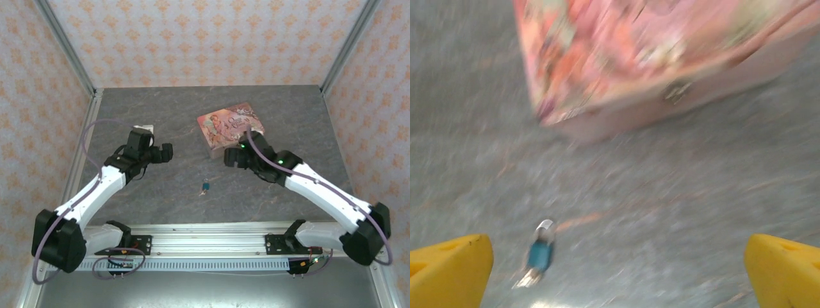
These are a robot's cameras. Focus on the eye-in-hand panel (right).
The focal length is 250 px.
### tool tip to the key seen at x=528, y=278, distance please
0.23m

